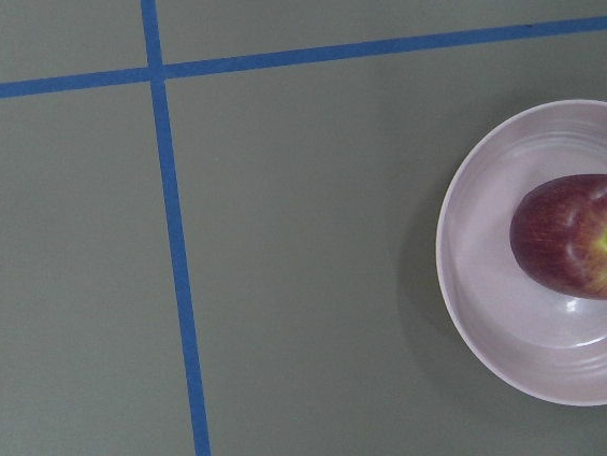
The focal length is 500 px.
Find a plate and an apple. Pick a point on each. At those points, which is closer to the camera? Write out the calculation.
Plate: pixel (538, 337), depth: about 34.1 cm
Apple: pixel (558, 232), depth: about 29.5 cm
Comparison: 29.5 < 34.1
Closer: apple
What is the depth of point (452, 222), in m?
0.339
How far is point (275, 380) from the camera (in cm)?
34.2
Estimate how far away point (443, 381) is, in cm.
34.6
